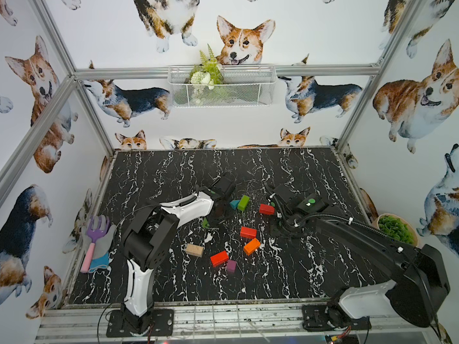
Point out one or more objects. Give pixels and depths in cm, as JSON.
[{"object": "red block", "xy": [246, 232], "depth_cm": 92.3}, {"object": "red block", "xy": [218, 259], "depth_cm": 85.6}, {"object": "purple cube block", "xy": [232, 264], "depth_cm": 86.2}, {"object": "natural wood block", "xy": [195, 250], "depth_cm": 87.7}, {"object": "orange block", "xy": [252, 246], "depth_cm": 88.8}]
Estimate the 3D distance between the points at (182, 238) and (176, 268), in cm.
11.4
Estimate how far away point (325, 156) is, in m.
1.22
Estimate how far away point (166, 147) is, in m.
1.27
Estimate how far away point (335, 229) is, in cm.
52.5
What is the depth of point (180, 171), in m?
1.16
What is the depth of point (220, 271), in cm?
85.6
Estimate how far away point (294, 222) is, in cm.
58.0
